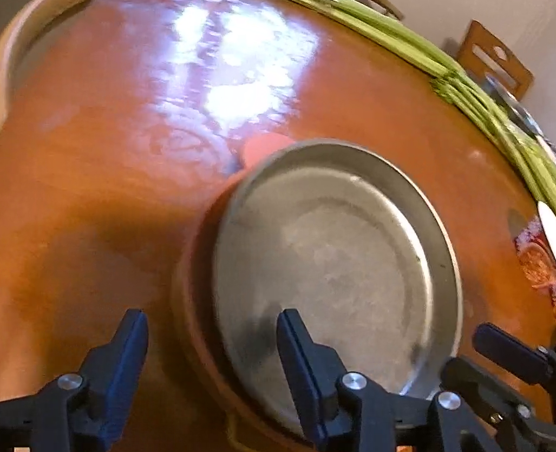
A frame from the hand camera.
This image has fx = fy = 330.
Q: Which one is farther, camera-wise: the surface at (x=387, y=216) or the surface at (x=230, y=283)?
A: The surface at (x=387, y=216).
Q: Where along the depth axis is the surface at (x=185, y=362), counting from the camera?
A: 13 centimetres.
Q: Estimate how far from the lens the surface at (x=377, y=397) is.
A: 7 centimetres.
Q: What's the distance to the surface at (x=307, y=412) from the camera position?
A: 8 centimetres.
Q: Which of the surface at (x=342, y=145) and the surface at (x=255, y=360) is the camera farther from?
A: The surface at (x=342, y=145).
